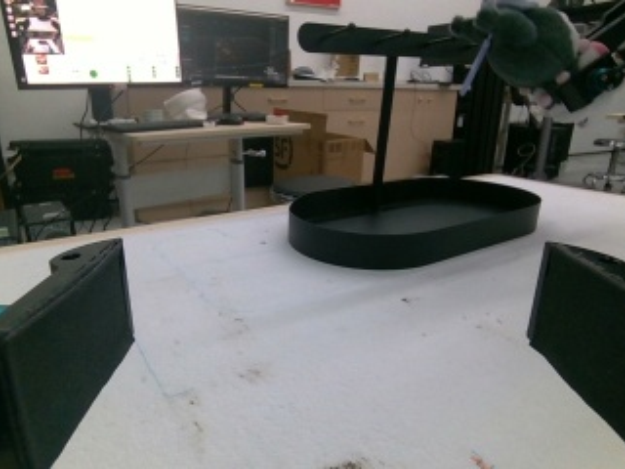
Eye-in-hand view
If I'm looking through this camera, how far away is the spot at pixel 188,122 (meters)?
Estimated at 1.509 meters.
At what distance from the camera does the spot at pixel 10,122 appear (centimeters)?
Roughly 201.5 centimeters.
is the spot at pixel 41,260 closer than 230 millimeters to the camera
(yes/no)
no
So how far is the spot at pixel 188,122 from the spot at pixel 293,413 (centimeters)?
About 146.9 centimeters apart.
